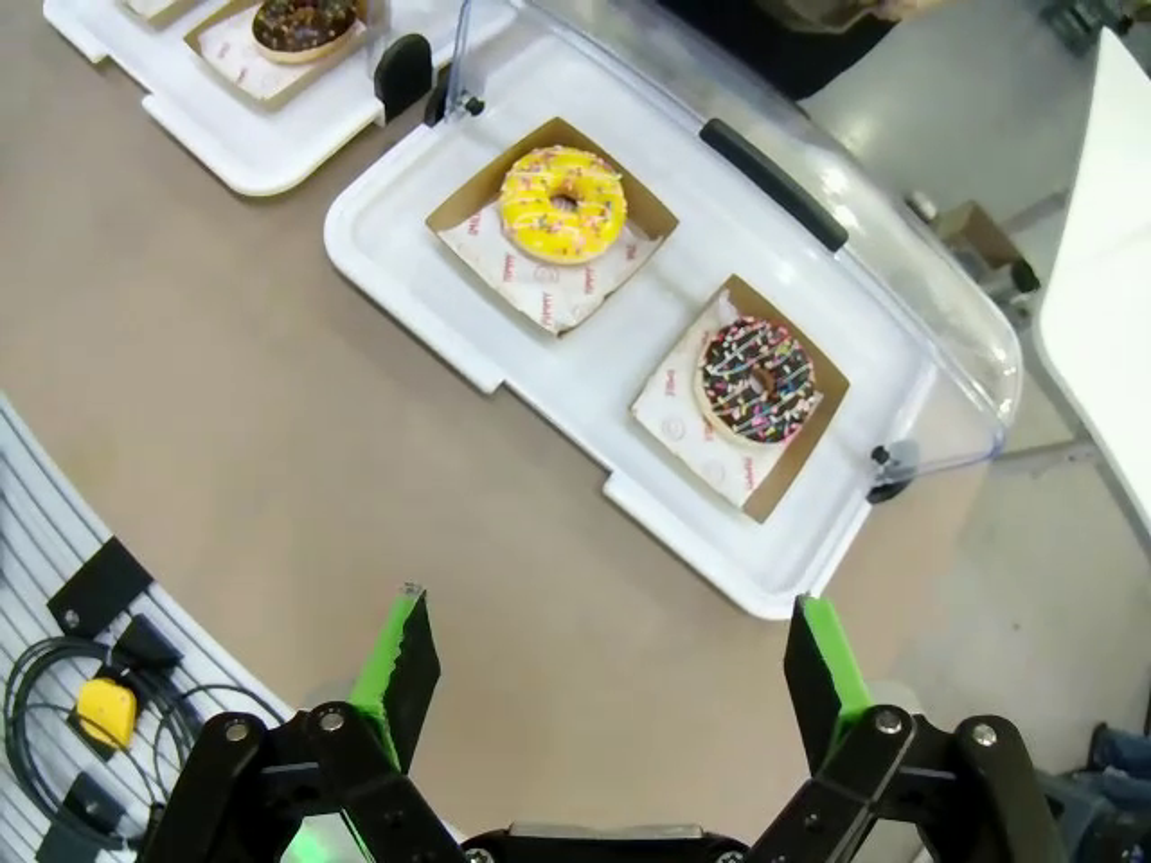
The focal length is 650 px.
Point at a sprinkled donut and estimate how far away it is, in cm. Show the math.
Location: (758, 396)
Opposite edges: (719, 330), (790, 436)
Span in pixels = √((790 − 719)² + (436 − 330)²) = 128 px
Actual span ≈ 9.3 cm
Distance = focal length × actual span ÷ span in pixels = 650 × 9.3 ÷ 128 = 47.2 cm
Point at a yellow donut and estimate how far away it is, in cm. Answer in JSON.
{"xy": [558, 234], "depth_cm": 44.8}
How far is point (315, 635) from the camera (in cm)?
40.3
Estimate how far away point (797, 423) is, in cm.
46.2
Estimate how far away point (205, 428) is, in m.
0.41
